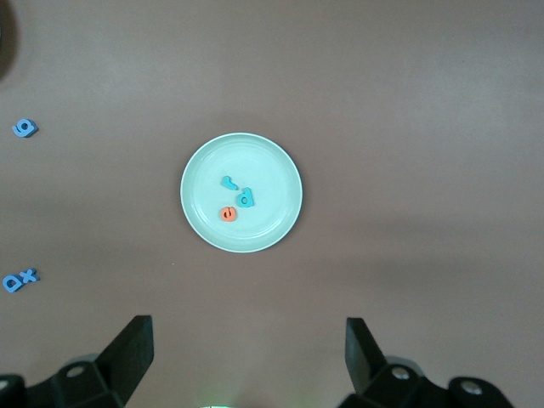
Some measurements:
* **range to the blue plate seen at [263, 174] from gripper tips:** 40.2 centimetres
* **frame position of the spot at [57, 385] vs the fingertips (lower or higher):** lower
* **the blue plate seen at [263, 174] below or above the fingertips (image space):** above
